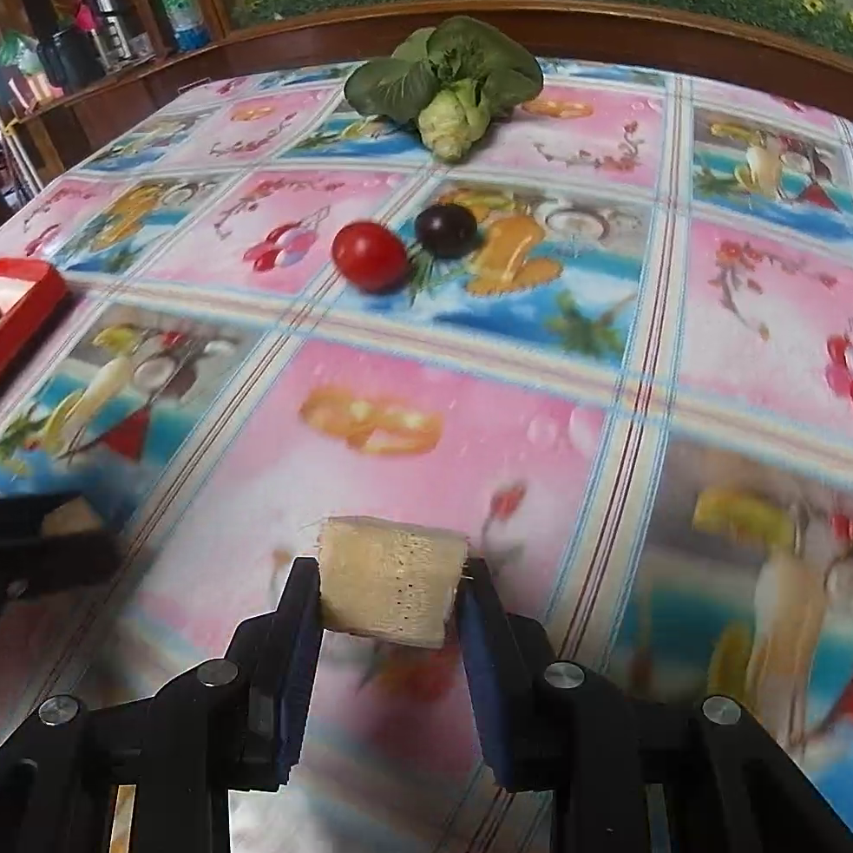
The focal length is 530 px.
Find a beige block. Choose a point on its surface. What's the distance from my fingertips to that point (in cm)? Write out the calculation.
Where the fingertips would meet: pixel (387, 581), depth ≈ 12.9 cm
Beige block: pixel (390, 577), depth ≈ 10.3 cm
Forward = object depth − fingertip depth = 10.3 − 12.9 = -2.6 cm
Right of the fingertips ≈ 0.0 cm
Down from the fingertips ≈ -0.8 cm
Distance = √(forward² + right² + down²) = √((-2.6)² + 0.0² + (-0.8)²) = 2.7 cm
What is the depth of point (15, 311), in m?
0.246
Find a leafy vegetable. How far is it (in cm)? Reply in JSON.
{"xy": [453, 76], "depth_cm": 28.3}
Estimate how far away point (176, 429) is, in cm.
20.4
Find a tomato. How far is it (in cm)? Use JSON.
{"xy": [366, 252], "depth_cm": 21.1}
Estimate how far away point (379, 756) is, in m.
0.121
